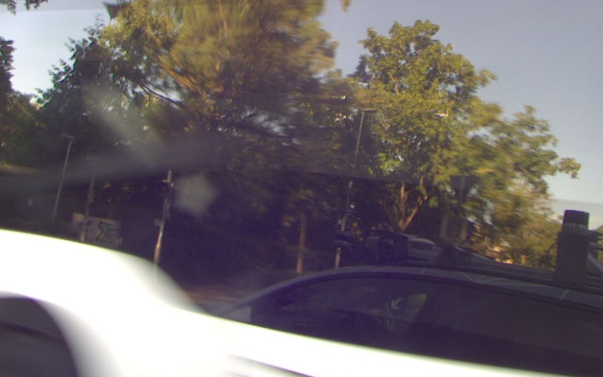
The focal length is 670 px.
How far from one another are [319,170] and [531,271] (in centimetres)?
58

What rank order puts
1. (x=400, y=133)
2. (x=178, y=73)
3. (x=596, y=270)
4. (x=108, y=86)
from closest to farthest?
1. (x=596, y=270)
2. (x=400, y=133)
3. (x=178, y=73)
4. (x=108, y=86)

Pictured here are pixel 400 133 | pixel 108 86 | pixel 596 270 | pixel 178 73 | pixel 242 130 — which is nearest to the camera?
pixel 596 270

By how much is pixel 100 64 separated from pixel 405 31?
403cm

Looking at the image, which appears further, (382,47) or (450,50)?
(450,50)

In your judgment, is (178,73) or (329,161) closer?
(329,161)

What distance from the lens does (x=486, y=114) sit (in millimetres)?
1575

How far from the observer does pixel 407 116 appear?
1620mm

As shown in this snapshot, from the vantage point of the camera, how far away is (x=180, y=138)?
2228 millimetres

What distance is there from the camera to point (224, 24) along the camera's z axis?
4.11 m

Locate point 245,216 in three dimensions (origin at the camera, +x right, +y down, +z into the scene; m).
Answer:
(-0.14, 0.07, 1.69)

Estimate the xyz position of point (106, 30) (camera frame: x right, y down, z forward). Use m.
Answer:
(-1.43, -1.12, 4.90)

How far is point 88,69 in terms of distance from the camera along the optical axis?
5.38m

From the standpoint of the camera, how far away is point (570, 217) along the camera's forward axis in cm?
143

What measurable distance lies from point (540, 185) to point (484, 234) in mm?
190

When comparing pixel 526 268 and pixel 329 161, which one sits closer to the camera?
pixel 526 268

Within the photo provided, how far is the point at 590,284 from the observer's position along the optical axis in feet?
4.58

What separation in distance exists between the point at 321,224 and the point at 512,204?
0.48 meters

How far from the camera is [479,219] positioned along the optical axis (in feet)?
5.39

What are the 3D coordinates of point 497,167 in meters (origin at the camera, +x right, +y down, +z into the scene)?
(0.42, -0.04, 1.47)

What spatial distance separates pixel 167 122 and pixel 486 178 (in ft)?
3.56

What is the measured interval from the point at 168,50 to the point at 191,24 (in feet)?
8.41

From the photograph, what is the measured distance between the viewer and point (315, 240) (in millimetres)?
1673
